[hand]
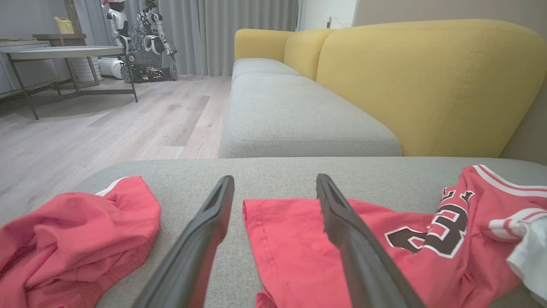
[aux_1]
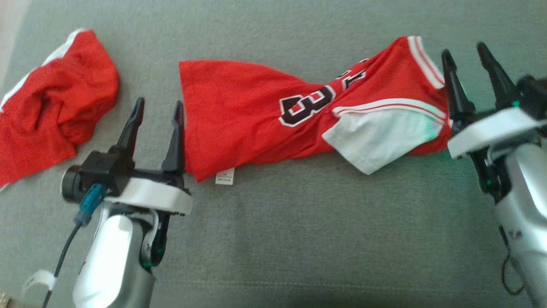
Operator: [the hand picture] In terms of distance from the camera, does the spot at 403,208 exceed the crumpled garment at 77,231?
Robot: Yes
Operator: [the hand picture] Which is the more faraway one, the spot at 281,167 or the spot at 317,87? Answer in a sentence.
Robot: Of the pair the spot at 281,167 and the spot at 317,87, the one farther out is the spot at 317,87.
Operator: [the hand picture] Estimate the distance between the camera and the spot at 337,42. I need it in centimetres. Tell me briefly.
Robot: The spot at 337,42 is at a depth of 119.3 cm.
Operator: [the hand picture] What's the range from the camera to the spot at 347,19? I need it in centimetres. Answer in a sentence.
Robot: The spot at 347,19 lies at roughly 168.0 cm from the camera.
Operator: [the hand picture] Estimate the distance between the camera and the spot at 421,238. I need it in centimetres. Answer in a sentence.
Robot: The z-distance from the camera to the spot at 421,238 is 21.6 cm.
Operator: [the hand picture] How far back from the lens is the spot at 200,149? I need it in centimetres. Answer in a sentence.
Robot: Seen from the camera, the spot at 200,149 lies at a depth of 120.7 cm.
